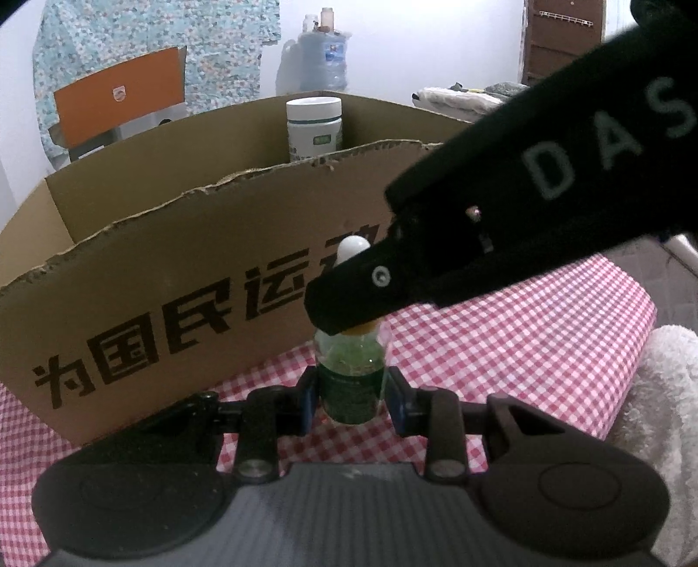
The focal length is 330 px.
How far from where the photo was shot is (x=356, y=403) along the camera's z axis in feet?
0.423

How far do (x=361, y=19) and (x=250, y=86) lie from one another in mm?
821

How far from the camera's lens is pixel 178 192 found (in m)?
0.290

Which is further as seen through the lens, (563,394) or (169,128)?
(169,128)

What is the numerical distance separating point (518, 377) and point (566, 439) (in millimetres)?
126

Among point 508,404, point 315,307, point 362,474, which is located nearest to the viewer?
point 362,474

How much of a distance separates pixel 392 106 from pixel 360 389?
22.8 cm

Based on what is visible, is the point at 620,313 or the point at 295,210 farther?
the point at 620,313

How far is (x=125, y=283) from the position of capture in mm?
107

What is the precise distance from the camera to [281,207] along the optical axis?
131 mm

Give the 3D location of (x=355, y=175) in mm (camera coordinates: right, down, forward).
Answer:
(2, -56, 142)

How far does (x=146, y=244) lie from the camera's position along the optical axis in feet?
0.341

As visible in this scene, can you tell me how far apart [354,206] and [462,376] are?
11.3 centimetres

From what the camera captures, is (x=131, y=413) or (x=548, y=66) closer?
(x=131, y=413)

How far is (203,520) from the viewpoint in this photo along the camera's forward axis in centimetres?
4.3

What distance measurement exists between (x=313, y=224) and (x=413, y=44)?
7.784 ft

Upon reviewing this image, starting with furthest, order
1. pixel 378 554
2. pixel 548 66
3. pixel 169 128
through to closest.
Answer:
pixel 548 66 → pixel 169 128 → pixel 378 554

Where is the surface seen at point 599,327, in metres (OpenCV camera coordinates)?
(0.193, 0.023, 0.199)

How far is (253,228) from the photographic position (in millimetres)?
129

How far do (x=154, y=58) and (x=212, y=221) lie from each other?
3.620 feet

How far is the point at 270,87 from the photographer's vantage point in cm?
156.0

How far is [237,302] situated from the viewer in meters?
0.149

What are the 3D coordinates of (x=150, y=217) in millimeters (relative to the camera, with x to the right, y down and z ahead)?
(-73, -29, 99)
